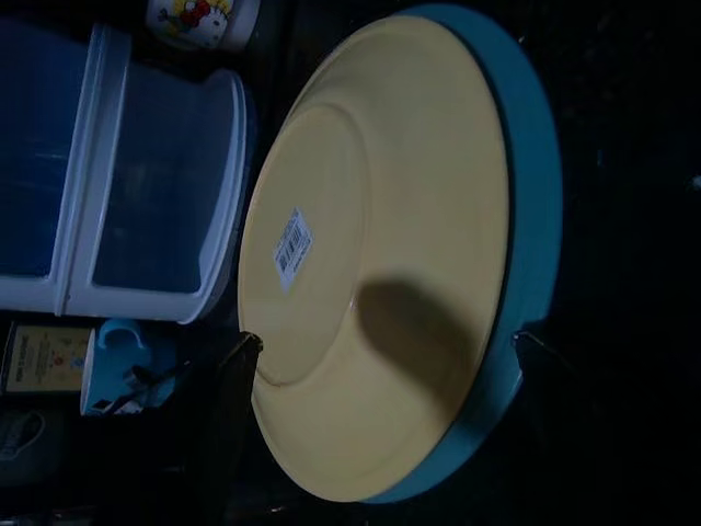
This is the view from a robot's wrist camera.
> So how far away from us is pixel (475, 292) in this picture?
~11.5 cm.
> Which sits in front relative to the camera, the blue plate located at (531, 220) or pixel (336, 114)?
The blue plate located at (531, 220).
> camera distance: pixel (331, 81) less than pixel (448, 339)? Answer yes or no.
No.
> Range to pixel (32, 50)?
~37.3 cm.
